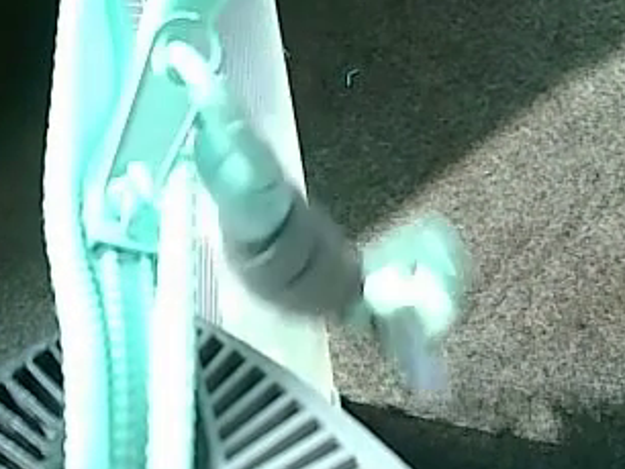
- Please tell me the depth of the pouch at [101, 29] as seen from the camera. (in cm)
- 13.4 centimeters
- Please tell me the depth of the spot at pixel [546, 188] as seen from the camera. (in cm)
- 34.9 centimeters
- Please tell me the depth of the spot at pixel [585, 117] as seen from the camera. (in cm)
- 36.0 centimeters
- Please tell me the depth of the spot at pixel [148, 351] as seen from the camera. (in cm)
- 11.3 centimeters
